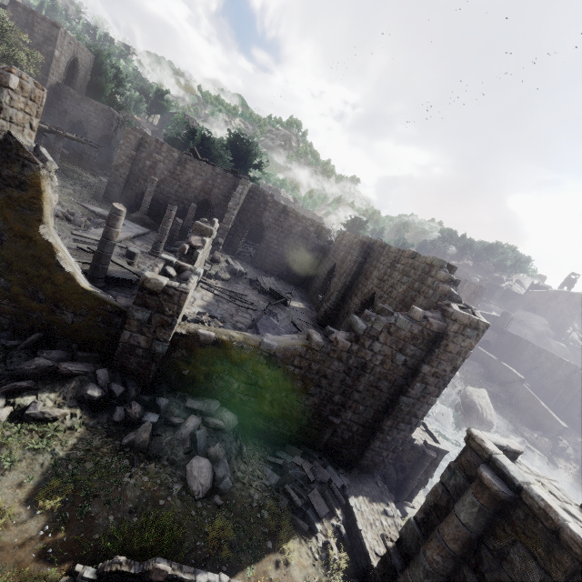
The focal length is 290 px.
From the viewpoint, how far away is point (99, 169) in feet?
104

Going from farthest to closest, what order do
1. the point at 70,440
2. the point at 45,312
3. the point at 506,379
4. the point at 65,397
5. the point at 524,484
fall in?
the point at 506,379, the point at 45,312, the point at 65,397, the point at 70,440, the point at 524,484

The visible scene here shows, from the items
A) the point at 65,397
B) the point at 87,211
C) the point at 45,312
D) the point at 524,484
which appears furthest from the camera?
the point at 87,211

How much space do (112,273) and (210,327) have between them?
5959 millimetres

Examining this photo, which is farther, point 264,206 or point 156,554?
point 264,206

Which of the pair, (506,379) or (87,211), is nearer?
(87,211)

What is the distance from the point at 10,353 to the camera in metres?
8.28

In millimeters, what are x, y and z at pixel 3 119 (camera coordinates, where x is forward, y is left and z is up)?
(7090, 7012, 4176)

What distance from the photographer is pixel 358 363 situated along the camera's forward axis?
10.5 meters

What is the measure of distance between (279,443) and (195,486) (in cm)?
406

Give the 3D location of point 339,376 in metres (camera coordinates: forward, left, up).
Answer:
(10.55, -1.76, -3.08)

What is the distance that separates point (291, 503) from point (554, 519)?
6586mm

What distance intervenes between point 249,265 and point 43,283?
20.0 meters

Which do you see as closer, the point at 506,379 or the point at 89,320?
the point at 89,320

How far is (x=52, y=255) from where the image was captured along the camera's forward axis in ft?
26.9

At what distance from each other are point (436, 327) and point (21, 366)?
12349 millimetres

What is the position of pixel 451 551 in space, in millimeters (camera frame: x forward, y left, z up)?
(6195, -3417, -5547)

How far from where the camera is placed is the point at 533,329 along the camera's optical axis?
65.4m

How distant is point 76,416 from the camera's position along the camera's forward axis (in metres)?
7.64

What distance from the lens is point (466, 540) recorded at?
19.8 ft

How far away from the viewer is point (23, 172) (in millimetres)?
7570

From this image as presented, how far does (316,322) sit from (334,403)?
9.89 metres

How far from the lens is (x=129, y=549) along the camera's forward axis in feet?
19.2
